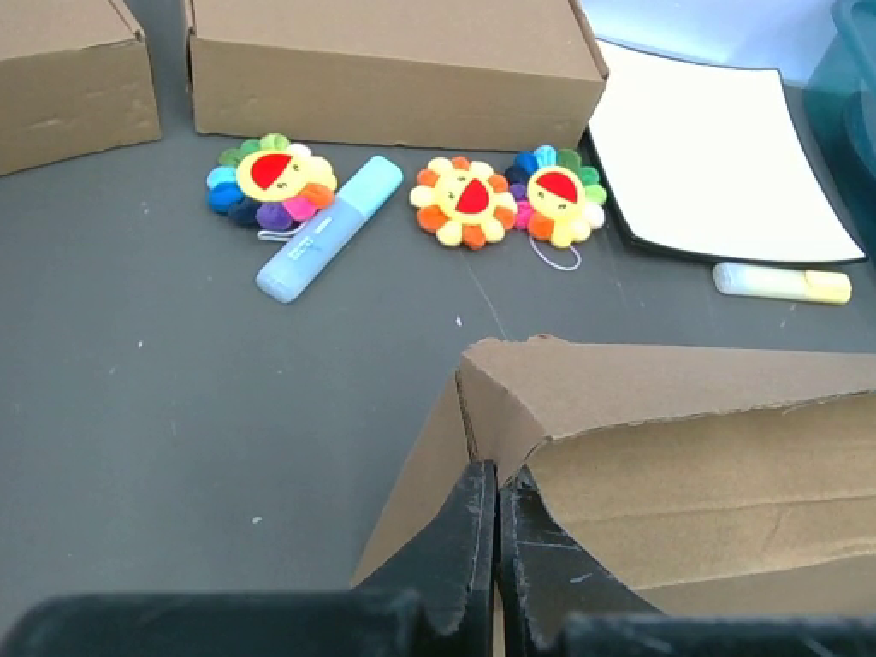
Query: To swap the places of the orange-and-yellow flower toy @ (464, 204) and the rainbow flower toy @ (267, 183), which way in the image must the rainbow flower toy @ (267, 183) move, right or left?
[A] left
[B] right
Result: B
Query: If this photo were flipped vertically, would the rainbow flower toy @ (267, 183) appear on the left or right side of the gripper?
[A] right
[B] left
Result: B
